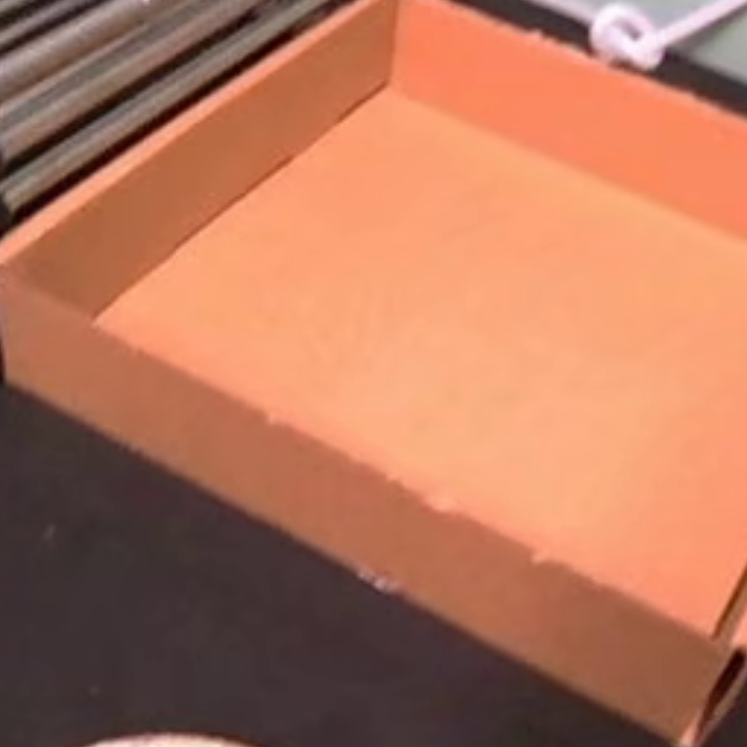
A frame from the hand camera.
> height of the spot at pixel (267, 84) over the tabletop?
37 mm
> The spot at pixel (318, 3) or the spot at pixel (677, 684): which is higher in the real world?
The spot at pixel (318, 3)
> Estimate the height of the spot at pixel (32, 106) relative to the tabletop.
65 mm
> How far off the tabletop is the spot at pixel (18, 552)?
0 mm
